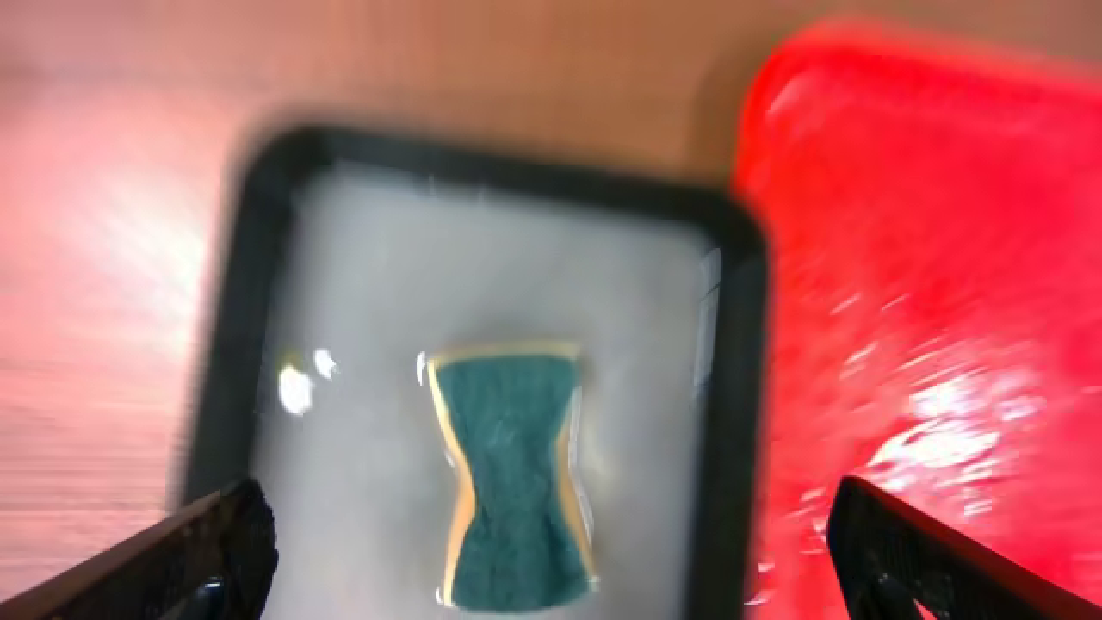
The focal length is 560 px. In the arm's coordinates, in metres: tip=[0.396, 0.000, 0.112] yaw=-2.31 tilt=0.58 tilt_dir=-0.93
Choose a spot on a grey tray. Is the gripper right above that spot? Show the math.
Grey tray: at (741, 345)
Spot straight below the gripper: (513, 442)
Gap right in the picture: about 0.086 m
Gap up in the picture: about 0.035 m
Picture right, in the arm's axes = (cos(yaw), sin(yaw)) = (cos(-2.31), sin(-2.31)) = (-0.674, -0.739)
Picture up, in the arm's axes = (-sin(yaw), cos(yaw)) = (0.739, -0.674)
Move = gap right * picture right + gap up * picture up = 0.086 * (-0.674, -0.739) + 0.035 * (0.739, -0.674) = (-0.032, -0.087) m
New position = tip + move = (0.396, 0.000) + (-0.032, -0.087) = (0.364, -0.087) m
Distance to move = sqrt((-0.032)^2 + (-0.087)^2) = 0.093 m
Lined up (within 0.02 m)? 0.093 >= 0.02, so no
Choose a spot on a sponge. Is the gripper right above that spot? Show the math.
Sponge: at (508, 474)
Spot straight below the gripper: (513, 442)
Gap right in the picture: about -0.001 m
Gap up in the picture: about -0.011 m
Picture right, in the arm's axes = (cos(yaw), sin(yaw)) = (cos(-2.31), sin(-2.31)) = (-0.674, -0.739)
Picture up, in the arm's axes = (-sin(yaw), cos(yaw)) = (0.739, -0.674)
Move = gap right * picture right + gap up * picture up = -0.001 * (-0.674, -0.739) + (-0.011) * (0.739, -0.674) = (-0.007, 0.008) m
New position = tip + move = (0.396, 0.000) + (-0.007, 0.008) = (0.389, 0.008) m
Distance to move = sqrt((-0.007)^2 + 0.008^2) = 0.011 m
Lined up (within 0.02 m)? 0.011 < 0.02, so yes
